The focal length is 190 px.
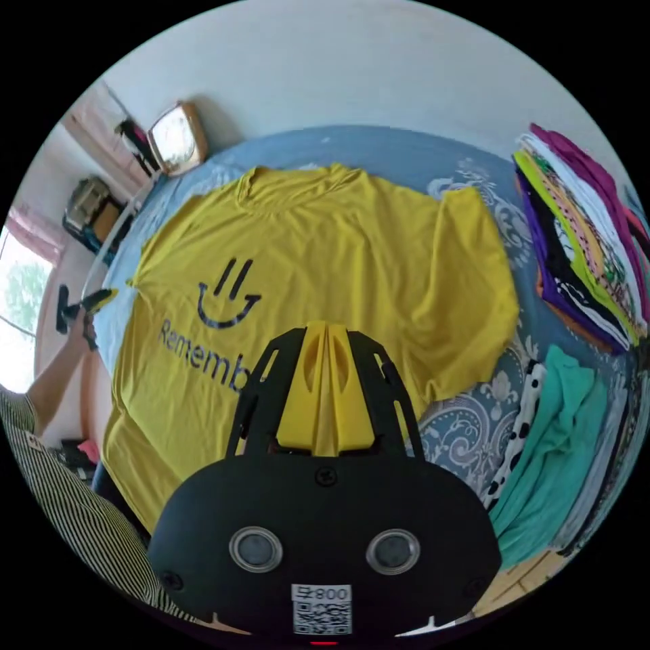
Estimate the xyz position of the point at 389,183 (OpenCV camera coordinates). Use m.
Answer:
(0.130, -0.310, 0.322)

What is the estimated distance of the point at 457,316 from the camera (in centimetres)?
23.3

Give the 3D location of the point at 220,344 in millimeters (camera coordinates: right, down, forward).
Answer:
(-185, 25, 294)

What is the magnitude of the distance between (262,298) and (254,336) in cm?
6.6

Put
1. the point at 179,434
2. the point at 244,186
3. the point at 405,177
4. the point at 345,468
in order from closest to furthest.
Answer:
the point at 345,468 → the point at 179,434 → the point at 405,177 → the point at 244,186

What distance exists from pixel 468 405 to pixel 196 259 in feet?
1.951

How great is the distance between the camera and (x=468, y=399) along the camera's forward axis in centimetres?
20.6

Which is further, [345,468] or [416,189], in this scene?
[416,189]

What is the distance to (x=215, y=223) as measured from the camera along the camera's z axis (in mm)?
393

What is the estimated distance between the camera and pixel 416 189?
1.010 ft

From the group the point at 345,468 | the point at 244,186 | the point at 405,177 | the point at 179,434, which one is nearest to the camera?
the point at 345,468

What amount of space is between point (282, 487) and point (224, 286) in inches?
14.32

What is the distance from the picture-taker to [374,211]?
30.0cm

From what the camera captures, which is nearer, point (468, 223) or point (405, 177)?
point (468, 223)

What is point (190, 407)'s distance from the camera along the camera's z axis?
0.273 metres

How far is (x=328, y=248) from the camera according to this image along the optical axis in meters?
0.302

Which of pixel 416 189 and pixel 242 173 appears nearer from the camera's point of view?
pixel 416 189

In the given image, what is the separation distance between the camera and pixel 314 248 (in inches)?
12.11

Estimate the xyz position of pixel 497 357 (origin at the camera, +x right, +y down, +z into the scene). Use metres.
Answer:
(0.240, 0.040, 0.204)

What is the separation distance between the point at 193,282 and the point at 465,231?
54.2 cm

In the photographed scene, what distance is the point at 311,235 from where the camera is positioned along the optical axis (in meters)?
0.318

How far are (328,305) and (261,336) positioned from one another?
0.371 feet

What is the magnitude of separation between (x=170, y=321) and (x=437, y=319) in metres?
0.510
